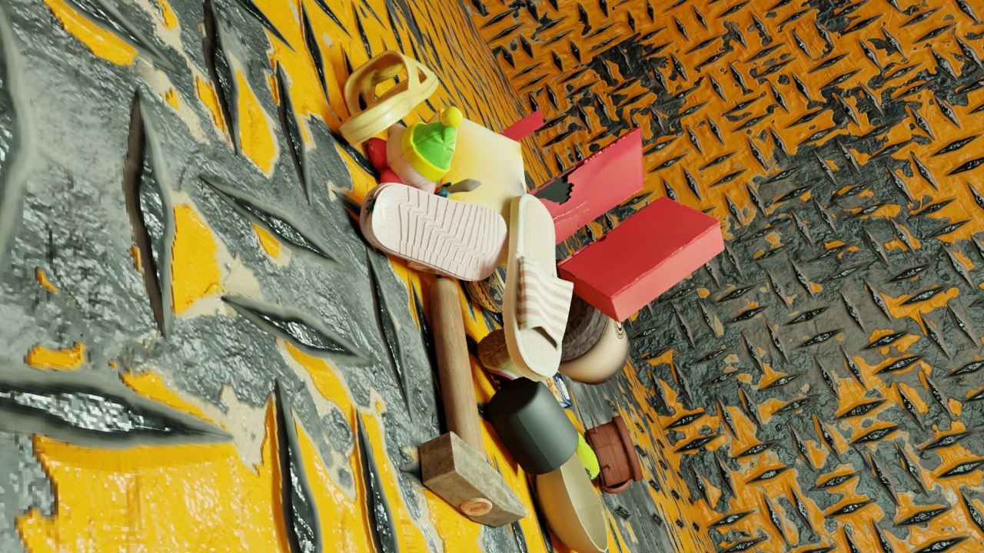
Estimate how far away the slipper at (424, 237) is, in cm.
83.5
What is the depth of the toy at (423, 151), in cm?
87.2
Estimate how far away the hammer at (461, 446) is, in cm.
77.0
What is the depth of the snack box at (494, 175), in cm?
98.5
